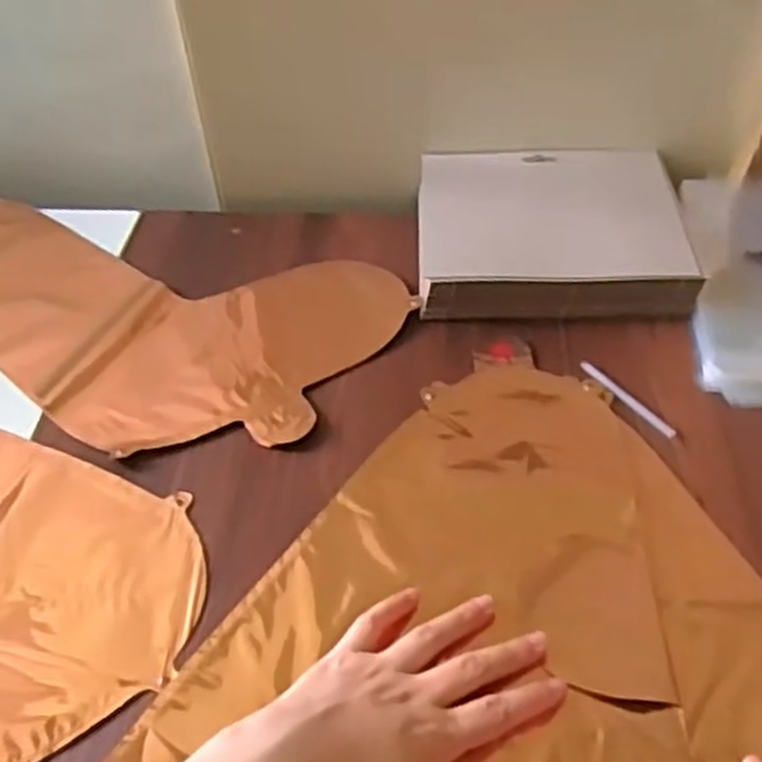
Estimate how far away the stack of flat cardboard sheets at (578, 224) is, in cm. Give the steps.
Edge pixels: (417, 253), (693, 249)
Physical size ≈ 21.4 cm
Size in the image = √((693 − 417)² + (253 − 249)²) = 276 px
Focal length ≈ 860 px
Distance from the camera = focal length × physical size / size in the image = 860 × 21.4 / 276 = 66.7 cm
